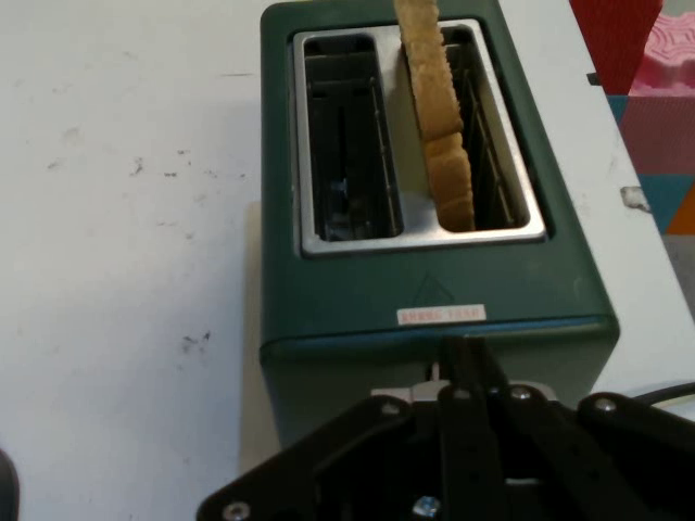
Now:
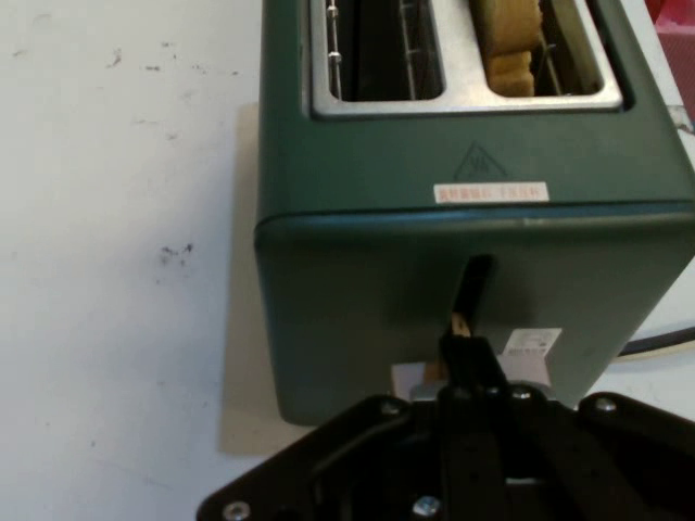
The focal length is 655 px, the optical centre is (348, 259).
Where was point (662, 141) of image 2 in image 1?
[576, 265]
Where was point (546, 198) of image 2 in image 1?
[484, 317]
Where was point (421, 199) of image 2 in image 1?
[388, 321]
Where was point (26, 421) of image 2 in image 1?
[71, 500]
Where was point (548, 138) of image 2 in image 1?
[486, 266]
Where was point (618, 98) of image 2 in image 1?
[542, 229]
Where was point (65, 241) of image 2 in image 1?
[99, 336]
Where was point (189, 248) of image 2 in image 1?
[207, 336]
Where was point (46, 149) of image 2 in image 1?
[79, 253]
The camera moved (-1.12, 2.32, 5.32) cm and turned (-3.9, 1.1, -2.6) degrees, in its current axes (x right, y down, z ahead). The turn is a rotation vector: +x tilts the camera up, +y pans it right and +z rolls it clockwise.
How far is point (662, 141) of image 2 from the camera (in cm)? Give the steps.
In image 1: (576, 265)
Lens distortion: small
Without the rotation = (576, 265) rotated by (3.9, -1.1, 2.6) degrees = (563, 231)
Shift in x = 563 - 662 = -99 px
Pixels from centre = 563 - 348 = 215 px
Depth = (focal length · move right - pixels from centre · move ahead) / shift = (655 · (-1.12) - 215 · 5.32) / (-99) = (-733.6 - 1143.8) / (-99) = -1877.4 / (-99) = 19.0 cm
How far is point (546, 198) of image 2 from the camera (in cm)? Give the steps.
In image 1: (484, 317)
Lens distortion: small
Without the rotation = (484, 317) rotated by (3.9, -1.1, 2.6) degrees = (469, 278)
Shift in y = 278 - 198 = 80 px
Pixels from centre = 278 - 259 = 19 px
Depth = (focal length · move down - pixels from centre · move ahead) / shift = (655 · 2.32 - 19 · 5.32) / 80 = (1519.6 - 101.08) / 80 = 1418.52 / 80 = 17.7 cm
